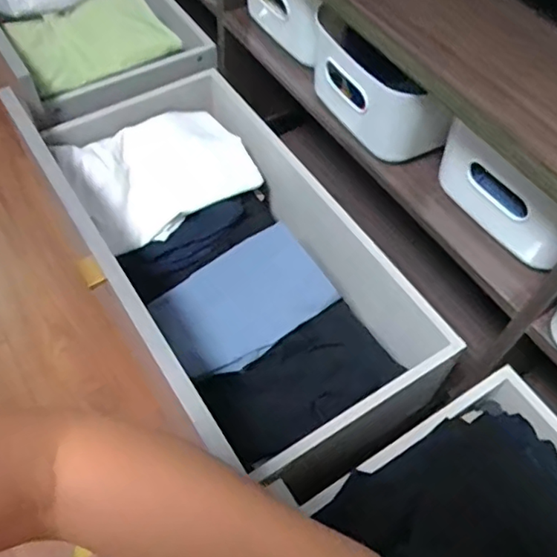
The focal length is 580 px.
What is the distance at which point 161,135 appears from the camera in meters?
0.89

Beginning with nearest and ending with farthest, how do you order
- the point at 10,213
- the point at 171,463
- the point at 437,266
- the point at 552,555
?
the point at 171,463 < the point at 552,555 < the point at 437,266 < the point at 10,213

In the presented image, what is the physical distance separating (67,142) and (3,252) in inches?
15.22

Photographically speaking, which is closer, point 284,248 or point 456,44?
point 456,44

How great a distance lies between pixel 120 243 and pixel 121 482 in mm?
637

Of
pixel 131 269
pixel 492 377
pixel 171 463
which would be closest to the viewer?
pixel 171 463

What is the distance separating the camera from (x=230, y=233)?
0.88 metres

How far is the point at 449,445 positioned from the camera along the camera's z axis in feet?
1.88

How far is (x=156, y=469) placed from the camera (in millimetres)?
265

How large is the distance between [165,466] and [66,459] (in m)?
0.04

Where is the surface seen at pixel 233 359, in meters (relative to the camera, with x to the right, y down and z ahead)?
(-0.058, 0.104, 0.744)

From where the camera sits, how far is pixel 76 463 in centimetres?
26.4

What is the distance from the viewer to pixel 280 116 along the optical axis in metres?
1.19

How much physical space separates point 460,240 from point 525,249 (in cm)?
10.6

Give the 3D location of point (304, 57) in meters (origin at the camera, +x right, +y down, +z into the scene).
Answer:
(0.036, -0.309, 0.809)

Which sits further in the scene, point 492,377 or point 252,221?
point 252,221

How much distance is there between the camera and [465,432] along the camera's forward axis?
57.2 cm

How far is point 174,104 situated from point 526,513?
30.92 inches

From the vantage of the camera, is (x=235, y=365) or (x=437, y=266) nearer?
(x=235, y=365)

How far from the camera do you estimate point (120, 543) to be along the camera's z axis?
279 millimetres

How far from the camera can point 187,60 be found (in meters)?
1.00

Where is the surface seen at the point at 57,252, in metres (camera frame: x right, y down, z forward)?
(-0.423, -0.051, 1.108)

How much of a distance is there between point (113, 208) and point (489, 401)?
581mm
